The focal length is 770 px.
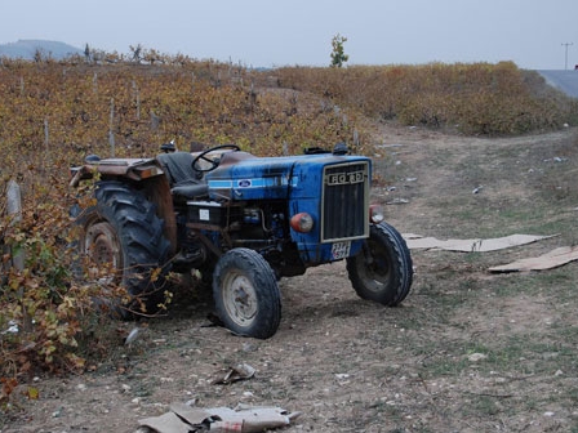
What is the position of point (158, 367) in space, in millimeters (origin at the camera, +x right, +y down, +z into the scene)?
(-872, 1010, 5135)

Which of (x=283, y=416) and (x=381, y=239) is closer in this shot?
(x=283, y=416)

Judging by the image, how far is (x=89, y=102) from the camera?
19.2m

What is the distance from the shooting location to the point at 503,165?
14364 millimetres

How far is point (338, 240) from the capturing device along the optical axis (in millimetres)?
5906

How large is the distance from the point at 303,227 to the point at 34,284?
1.97 meters

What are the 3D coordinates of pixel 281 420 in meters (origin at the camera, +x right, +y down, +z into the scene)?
(-0.04, 1.07, 4.06)

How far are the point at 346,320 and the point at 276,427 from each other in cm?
206

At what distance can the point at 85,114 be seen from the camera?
17807mm

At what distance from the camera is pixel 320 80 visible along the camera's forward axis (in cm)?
2801

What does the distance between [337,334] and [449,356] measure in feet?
3.11

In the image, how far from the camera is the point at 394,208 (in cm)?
1187

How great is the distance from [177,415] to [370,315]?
2.34m

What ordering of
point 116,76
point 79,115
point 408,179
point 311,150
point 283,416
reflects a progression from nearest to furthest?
1. point 283,416
2. point 311,150
3. point 408,179
4. point 79,115
5. point 116,76

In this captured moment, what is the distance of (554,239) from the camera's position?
846 cm

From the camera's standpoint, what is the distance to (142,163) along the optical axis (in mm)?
6284

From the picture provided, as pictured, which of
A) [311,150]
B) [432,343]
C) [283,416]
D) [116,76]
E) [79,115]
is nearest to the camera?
[283,416]

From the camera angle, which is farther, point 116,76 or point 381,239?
point 116,76

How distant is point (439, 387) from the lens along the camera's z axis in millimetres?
4505

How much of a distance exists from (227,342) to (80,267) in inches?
54.5

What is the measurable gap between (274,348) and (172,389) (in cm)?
96

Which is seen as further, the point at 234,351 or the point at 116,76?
the point at 116,76

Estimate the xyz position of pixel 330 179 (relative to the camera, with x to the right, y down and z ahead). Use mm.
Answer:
(315, -277, 5829)
